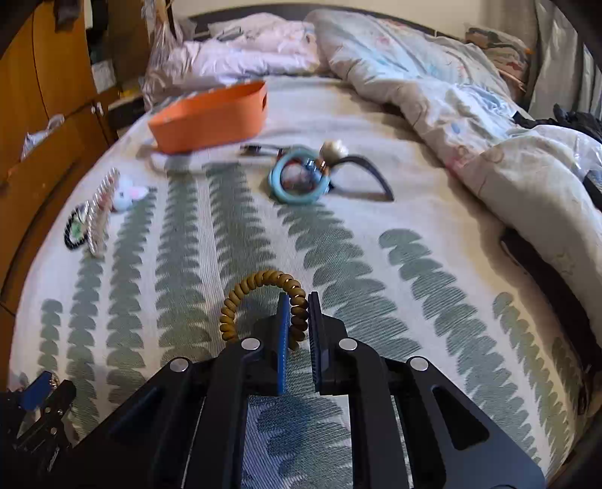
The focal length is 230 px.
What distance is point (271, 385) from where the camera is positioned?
0.061m

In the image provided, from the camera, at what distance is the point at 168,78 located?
0.590 metres

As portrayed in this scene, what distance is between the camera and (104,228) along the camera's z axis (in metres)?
0.211

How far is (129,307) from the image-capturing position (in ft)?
0.520

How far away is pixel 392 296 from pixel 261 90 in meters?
0.320

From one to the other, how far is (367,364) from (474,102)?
514 mm

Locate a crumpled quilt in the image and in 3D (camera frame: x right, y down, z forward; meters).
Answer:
(432, 94), at (0.241, -0.263, 0.301)

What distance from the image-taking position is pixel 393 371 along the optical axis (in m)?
0.067

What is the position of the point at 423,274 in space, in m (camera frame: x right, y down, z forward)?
(0.098, 0.025, 0.161)

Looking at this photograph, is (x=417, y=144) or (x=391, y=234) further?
(x=417, y=144)

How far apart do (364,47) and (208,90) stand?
0.606m

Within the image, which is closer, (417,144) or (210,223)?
(210,223)

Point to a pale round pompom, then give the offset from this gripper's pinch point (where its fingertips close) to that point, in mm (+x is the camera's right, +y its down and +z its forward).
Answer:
(333, 148), offset (38, -139, 111)

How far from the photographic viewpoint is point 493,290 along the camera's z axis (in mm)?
151

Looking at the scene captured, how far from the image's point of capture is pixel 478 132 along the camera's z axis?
0.797 ft

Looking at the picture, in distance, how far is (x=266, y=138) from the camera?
1.051 feet

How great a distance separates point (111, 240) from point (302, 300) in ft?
0.778

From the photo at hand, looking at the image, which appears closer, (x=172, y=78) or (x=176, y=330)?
(x=176, y=330)

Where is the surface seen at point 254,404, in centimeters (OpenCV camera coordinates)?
(-2.4, 9.3, 10.8)
